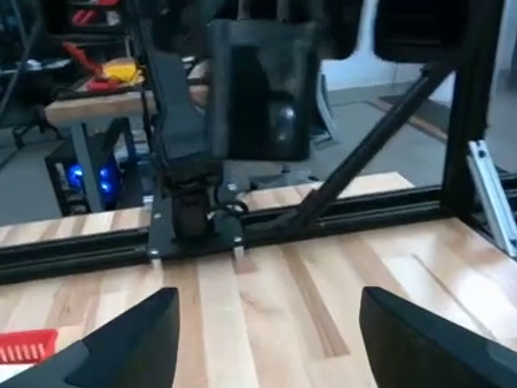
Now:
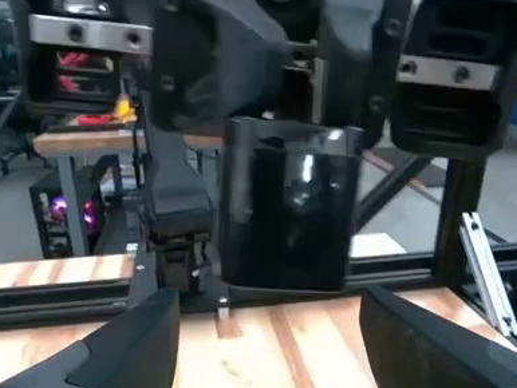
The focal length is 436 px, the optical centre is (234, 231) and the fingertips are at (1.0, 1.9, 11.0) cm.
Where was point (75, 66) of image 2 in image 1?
[85, 4]
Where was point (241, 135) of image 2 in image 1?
[216, 37]
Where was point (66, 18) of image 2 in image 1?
out of view
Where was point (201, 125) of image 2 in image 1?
[192, 41]
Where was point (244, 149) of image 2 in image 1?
[220, 50]
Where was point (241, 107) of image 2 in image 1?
[218, 11]
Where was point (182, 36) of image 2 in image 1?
out of view
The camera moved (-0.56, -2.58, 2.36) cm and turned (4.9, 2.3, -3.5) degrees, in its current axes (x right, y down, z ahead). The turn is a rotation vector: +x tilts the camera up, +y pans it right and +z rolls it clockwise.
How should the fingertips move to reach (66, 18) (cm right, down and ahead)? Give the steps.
In image 1: out of view, so can't triangulate
Estimated depth ~ 15.2 cm
Right of the camera ~ -5.9 cm
Down from the camera ~ -7.6 cm
From the fingertips = (right, down, depth) - fingertips = (-5.9, -7.6, 15.2) - (1.0, 1.9, 11.0) = (-6.9, -9.5, 4.2) cm
Between the fingers? no
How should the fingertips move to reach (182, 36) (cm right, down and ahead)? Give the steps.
In image 1: out of view, so can't triangulate
Estimated depth ~ 14.2 cm
Right of the camera = (x - centre x) * depth / focal length = (182 - 234) * 14.2 / 436 = -1.7 cm
Down from the camera = (y - centre y) * depth / focal length = (36 - 231) * 14.2 / 436 = -6.4 cm
From the fingertips = (right, down, depth) - fingertips = (-1.7, -6.4, 14.2) - (1.0, 1.9, 11.0) = (-2.7, -8.3, 3.2) cm
Between the fingers? no
